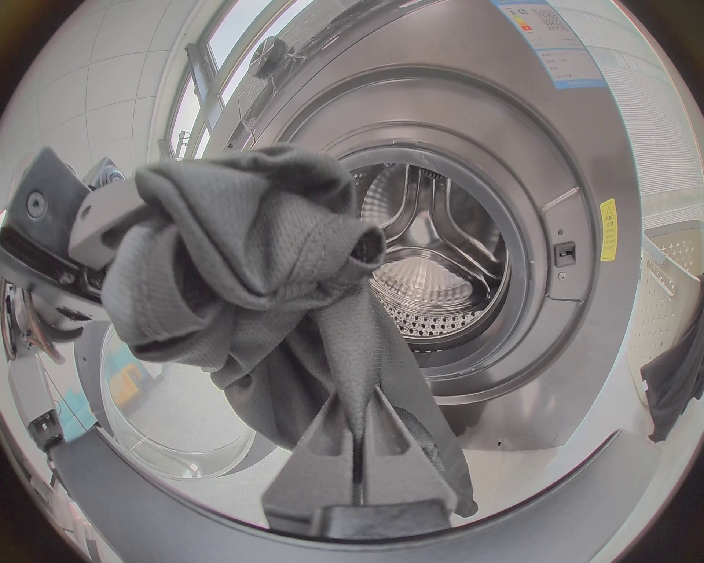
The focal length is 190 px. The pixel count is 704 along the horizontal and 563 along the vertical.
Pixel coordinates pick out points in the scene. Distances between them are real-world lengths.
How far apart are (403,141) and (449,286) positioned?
0.435 meters

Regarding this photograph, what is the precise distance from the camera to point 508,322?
0.559ft

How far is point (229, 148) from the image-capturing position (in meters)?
0.227

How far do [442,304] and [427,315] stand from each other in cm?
6.1

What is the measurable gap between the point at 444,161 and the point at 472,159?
2.4 cm

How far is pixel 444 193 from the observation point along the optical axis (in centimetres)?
38.5

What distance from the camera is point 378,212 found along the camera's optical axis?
0.492 m

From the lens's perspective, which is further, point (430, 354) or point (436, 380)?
point (430, 354)

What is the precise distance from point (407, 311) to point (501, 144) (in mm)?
452

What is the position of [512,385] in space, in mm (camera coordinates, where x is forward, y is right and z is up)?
(192, 220, -143)

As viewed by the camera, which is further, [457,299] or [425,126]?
[457,299]

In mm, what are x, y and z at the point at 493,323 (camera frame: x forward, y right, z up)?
(220, 193, -57)

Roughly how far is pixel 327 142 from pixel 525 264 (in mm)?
237

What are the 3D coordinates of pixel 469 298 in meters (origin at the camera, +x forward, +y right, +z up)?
(0.479, 0.326, -0.049)

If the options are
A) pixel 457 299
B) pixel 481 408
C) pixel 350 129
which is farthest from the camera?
pixel 457 299

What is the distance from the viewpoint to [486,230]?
388mm

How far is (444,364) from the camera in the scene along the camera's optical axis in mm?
248

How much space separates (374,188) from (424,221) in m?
0.162

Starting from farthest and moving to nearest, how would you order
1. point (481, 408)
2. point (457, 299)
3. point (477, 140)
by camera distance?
point (457, 299)
point (481, 408)
point (477, 140)

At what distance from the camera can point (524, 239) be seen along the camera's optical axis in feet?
0.433

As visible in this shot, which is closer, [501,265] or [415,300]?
[501,265]

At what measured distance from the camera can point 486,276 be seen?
43.2cm

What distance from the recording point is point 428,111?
12.3 cm
